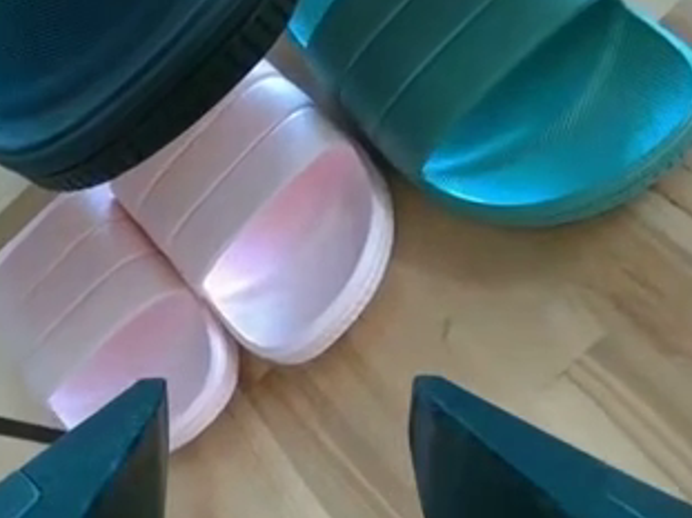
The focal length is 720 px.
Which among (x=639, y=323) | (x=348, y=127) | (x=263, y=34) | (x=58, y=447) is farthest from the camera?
(x=348, y=127)

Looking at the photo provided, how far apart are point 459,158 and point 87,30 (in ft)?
0.54

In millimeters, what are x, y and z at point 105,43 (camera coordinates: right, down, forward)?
(-56, -50, 163)

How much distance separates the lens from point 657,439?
0.26 m

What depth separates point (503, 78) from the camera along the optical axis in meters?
0.28

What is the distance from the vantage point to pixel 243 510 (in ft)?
1.02

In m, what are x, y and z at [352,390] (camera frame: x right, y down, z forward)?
(0.002, 0.056, 0.310)

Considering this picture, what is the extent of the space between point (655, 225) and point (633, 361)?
0.05 metres

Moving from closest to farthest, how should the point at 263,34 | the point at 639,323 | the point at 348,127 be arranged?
the point at 263,34, the point at 639,323, the point at 348,127

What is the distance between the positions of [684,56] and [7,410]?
366 millimetres

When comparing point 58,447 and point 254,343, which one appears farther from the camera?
point 254,343

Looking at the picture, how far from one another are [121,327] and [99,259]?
34 millimetres

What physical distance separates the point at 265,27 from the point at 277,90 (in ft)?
0.54

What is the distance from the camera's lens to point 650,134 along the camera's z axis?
0.892 feet

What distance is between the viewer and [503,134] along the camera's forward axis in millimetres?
292

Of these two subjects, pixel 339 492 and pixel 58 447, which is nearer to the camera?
pixel 58 447

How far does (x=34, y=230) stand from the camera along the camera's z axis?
0.33m

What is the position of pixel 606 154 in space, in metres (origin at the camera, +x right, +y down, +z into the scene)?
(0.090, -0.037, 0.275)

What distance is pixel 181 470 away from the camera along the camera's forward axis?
1.081 ft

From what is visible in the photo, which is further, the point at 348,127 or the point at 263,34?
the point at 348,127

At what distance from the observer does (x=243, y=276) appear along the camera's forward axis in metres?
0.31

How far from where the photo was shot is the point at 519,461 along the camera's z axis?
3.13 inches
